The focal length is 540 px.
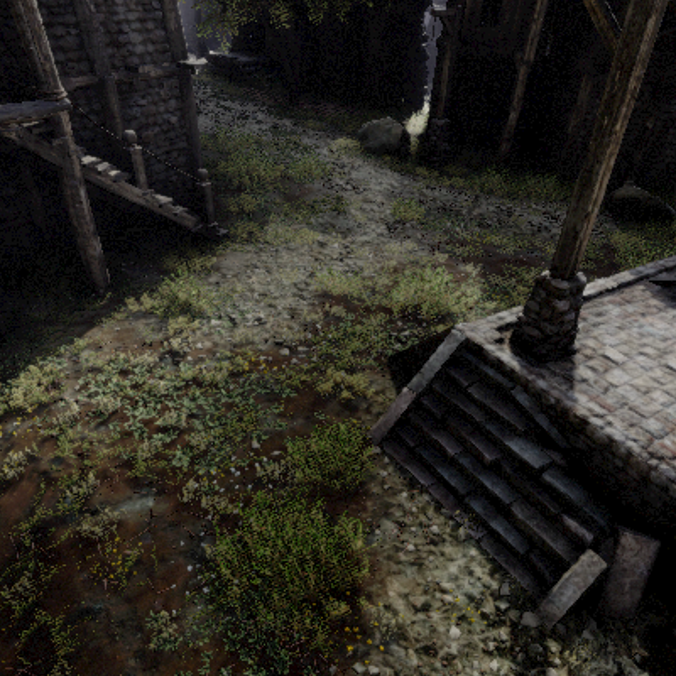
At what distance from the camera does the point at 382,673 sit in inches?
221

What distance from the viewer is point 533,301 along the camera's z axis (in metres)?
8.12

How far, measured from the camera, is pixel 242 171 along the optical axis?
1796cm

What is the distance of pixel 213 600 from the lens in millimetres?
6319

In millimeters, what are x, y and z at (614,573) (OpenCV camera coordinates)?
(3393, 2894, 6183)

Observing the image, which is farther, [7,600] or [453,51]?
[453,51]

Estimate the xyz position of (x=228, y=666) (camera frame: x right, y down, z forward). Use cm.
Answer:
(-118, 359, 562)

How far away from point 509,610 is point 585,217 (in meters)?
5.19

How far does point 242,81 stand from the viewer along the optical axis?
3171 centimetres

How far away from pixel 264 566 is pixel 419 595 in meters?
1.98

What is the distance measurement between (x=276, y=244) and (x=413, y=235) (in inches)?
161

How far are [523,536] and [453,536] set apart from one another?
0.93 meters

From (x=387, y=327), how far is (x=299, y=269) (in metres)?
3.36

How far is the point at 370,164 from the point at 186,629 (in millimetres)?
18290

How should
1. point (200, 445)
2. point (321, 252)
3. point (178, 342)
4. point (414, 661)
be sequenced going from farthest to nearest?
point (321, 252)
point (178, 342)
point (200, 445)
point (414, 661)

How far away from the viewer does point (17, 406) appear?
360 inches

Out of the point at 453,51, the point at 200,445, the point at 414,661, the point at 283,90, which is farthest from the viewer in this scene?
the point at 283,90

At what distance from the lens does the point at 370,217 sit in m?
17.2

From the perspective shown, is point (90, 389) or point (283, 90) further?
point (283, 90)

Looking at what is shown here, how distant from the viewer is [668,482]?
19.8ft

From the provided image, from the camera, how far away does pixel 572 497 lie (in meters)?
6.73

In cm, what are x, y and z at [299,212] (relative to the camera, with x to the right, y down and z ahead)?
(-109, -370, 1685)

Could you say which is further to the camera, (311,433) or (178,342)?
(178,342)
